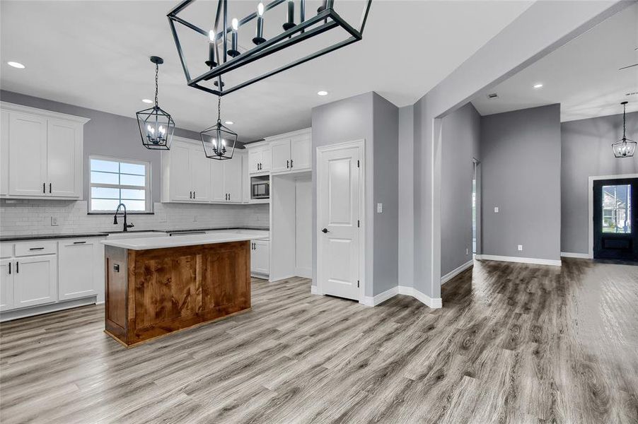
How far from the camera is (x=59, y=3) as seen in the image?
96.3 inches

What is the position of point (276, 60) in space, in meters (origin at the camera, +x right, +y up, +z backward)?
(-0.45, 1.58, -3.30)

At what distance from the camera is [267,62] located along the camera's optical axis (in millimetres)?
3346

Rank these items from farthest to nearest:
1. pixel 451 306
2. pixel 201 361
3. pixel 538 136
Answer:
pixel 538 136
pixel 451 306
pixel 201 361

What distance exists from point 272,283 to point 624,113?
8.25 meters

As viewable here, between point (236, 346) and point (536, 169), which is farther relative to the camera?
point (536, 169)

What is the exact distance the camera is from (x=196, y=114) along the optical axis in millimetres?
5176

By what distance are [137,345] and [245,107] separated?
3.44m

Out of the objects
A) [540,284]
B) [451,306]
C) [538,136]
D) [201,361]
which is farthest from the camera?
[538,136]

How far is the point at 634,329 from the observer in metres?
3.21

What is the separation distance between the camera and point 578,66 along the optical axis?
456 centimetres

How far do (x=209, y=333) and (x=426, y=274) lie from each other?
2.76 m

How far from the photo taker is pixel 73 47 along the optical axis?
305cm

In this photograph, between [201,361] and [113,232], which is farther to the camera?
[113,232]

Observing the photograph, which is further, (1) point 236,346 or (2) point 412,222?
(2) point 412,222

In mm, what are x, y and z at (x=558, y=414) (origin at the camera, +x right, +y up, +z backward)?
(1459, -1234, -1924)

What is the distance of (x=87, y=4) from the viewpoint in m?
2.44

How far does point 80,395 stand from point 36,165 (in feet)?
11.0

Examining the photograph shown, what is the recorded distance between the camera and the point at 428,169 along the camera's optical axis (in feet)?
13.5

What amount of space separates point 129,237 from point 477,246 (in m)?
7.19

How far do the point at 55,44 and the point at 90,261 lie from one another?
105 inches

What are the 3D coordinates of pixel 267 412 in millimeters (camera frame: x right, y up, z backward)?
(-323, -1246, -1963)

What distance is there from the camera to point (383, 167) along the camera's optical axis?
434cm
